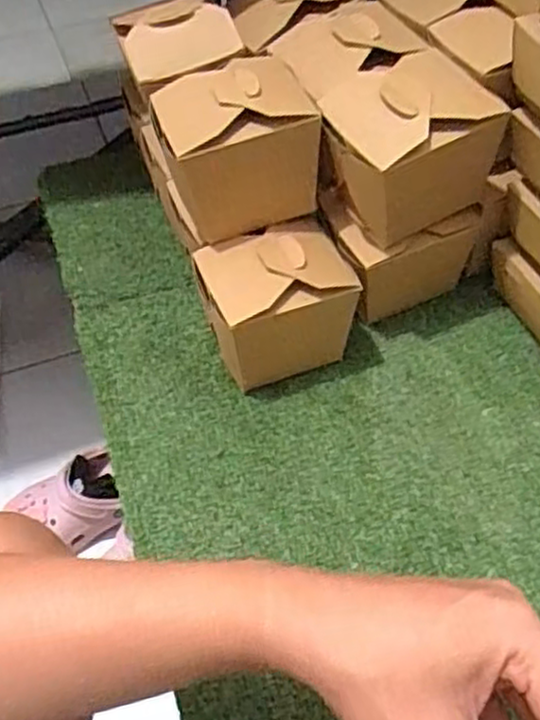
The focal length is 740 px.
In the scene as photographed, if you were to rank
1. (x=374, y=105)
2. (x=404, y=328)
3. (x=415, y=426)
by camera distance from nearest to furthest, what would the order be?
(x=374, y=105) → (x=415, y=426) → (x=404, y=328)

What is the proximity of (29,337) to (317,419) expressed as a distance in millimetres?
734

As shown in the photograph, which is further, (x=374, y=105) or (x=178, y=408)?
(x=178, y=408)

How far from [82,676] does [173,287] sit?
38.0cm

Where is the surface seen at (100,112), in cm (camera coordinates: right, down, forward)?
(-35.8, -52.3, 158.9)

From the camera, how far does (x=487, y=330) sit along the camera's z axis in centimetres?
59.0

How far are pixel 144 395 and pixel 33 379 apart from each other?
0.653 meters

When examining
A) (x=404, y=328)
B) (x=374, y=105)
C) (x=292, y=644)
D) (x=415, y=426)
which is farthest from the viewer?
(x=404, y=328)

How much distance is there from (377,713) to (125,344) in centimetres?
37.2

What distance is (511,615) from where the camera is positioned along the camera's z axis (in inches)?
11.72

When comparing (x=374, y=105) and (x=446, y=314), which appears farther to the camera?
(x=446, y=314)

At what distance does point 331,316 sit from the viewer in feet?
1.699

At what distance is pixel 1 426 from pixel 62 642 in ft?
2.879

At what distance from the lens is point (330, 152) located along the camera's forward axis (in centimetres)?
50.5

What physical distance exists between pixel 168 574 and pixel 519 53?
394 mm

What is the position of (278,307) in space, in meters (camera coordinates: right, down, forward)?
(0.006, -0.035, 0.497)

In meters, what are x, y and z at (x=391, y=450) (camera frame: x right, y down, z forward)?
(0.086, 0.065, 0.525)

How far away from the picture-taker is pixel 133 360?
1.916 ft

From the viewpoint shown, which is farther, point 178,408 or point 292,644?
point 178,408

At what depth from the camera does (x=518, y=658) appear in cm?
29.4

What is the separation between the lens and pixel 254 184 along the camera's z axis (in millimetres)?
519

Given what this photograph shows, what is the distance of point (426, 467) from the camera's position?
514 millimetres

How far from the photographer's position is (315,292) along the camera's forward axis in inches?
19.83
